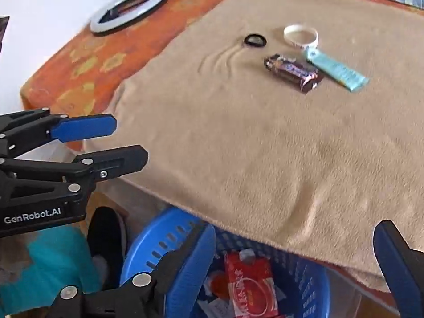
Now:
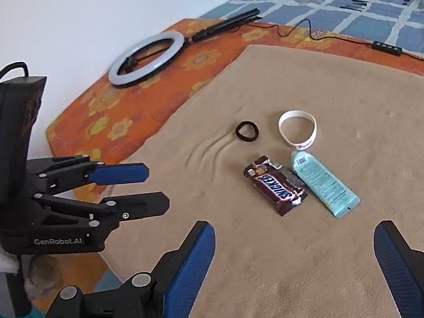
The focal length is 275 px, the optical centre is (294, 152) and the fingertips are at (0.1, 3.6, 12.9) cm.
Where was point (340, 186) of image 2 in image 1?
[350, 71]
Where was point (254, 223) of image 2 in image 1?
[281, 100]
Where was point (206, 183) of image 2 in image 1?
[224, 79]
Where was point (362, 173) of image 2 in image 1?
[364, 63]
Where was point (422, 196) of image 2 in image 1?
[416, 80]
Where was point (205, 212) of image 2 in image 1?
[227, 100]
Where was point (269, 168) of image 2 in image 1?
[284, 61]
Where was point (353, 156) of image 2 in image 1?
[354, 54]
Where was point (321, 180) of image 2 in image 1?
[333, 67]
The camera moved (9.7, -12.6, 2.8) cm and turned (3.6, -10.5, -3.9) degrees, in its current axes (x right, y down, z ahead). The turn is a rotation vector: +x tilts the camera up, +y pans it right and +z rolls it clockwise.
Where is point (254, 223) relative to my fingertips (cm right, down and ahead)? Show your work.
Match in image 1: (281, 100)
Lens distortion: small
Corrected for the turn = (281, 100) rotated by (-3.6, 10.5, 3.9) degrees = (334, 118)
Shift in y = 118 − 223 = -105 px
Pixels from centre = 118 − 152 = -34 px
Depth = (focal length × move down − pixels from centre × move ahead) ÷ shift = (275 × (-12.6) − (-34) × 2.8) ÷ (-105) = (-3465 − (-95.2)) ÷ (-105) = -3369.8 ÷ (-105) = 32.1 cm
Right of the camera ≈ -4.8 cm
Down from the camera ≈ 8.5 cm
Offset = (right, down, depth) − fingertips = (-4.8, 8.5, 32.1) − (0.1, 3.6, 12.9) = (-4.9, 4.9, 19.2) cm
If I closed now, would that point be between the fingertips? no
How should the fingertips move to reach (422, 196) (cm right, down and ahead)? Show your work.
Match in image 1: (416, 80)
Lens distortion: too large to triangulate
Depth ≈ 31.0 cm
Right of the camera ≈ 15.8 cm
Down from the camera ≈ 5.4 cm
Offset = (right, down, depth) − fingertips = (15.8, 5.4, 31.0) − (0.1, 3.6, 12.9) = (15.7, 1.8, 18.1) cm
If I closed now, would that point be between the fingertips? no
